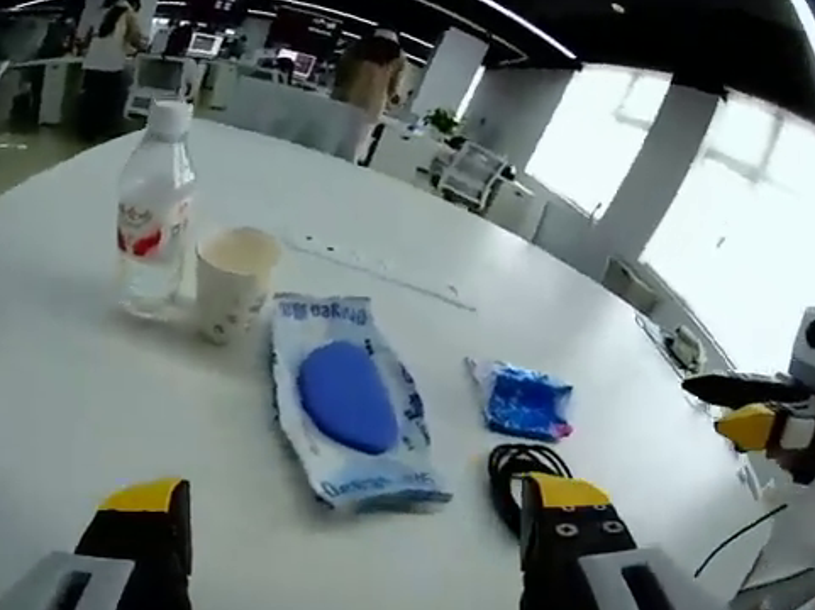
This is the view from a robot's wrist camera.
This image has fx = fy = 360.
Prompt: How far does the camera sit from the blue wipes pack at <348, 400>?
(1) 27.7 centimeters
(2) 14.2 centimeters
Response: (1) 27.7 centimeters

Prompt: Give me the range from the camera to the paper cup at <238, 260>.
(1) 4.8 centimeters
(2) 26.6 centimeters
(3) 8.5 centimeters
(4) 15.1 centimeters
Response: (2) 26.6 centimeters

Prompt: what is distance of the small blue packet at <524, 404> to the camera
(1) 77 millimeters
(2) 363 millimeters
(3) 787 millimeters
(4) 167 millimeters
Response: (2) 363 millimeters

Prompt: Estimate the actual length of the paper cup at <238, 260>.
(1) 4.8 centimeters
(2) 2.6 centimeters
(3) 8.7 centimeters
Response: (3) 8.7 centimeters

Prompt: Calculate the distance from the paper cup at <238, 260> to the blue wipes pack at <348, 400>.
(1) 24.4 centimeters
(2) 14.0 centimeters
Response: (2) 14.0 centimeters

